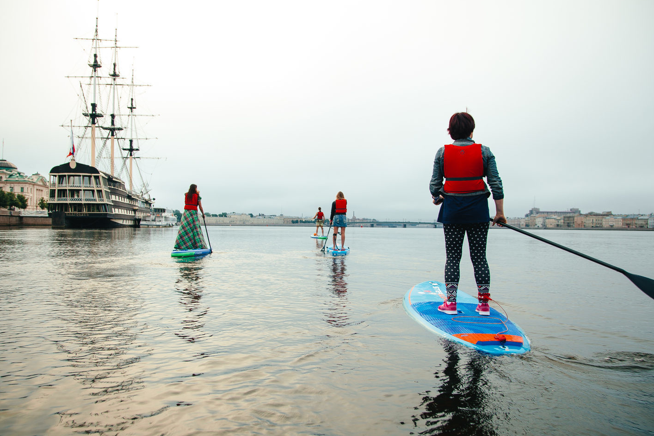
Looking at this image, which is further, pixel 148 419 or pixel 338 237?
pixel 338 237

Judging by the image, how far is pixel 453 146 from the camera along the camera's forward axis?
537 cm

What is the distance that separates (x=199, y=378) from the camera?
3.27 meters

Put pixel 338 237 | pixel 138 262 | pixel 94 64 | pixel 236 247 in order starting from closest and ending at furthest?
pixel 138 262
pixel 236 247
pixel 338 237
pixel 94 64

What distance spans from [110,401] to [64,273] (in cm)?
871

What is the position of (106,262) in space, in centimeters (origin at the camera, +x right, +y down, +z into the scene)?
(-731, 149, 1252)

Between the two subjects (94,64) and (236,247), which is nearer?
(236,247)

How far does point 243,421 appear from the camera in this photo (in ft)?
8.40

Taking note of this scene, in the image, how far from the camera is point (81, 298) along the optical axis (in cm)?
664

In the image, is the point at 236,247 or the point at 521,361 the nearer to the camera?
the point at 521,361

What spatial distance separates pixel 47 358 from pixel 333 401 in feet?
9.58

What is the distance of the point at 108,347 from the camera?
407 centimetres

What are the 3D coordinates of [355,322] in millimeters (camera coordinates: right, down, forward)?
(402, 1471, 5398)

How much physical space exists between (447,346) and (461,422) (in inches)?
70.2

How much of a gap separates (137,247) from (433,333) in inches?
770

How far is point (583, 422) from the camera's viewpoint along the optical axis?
105 inches

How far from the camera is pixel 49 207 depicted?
56777 mm

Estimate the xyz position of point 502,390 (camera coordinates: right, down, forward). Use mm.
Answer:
(1434, 1411, 3169)

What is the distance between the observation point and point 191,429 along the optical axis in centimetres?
245

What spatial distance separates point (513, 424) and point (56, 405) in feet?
10.6

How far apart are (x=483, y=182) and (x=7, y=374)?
5573 mm

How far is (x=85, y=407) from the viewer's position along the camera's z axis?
2684 mm

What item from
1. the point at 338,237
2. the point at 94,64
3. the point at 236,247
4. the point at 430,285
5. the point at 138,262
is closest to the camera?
the point at 430,285
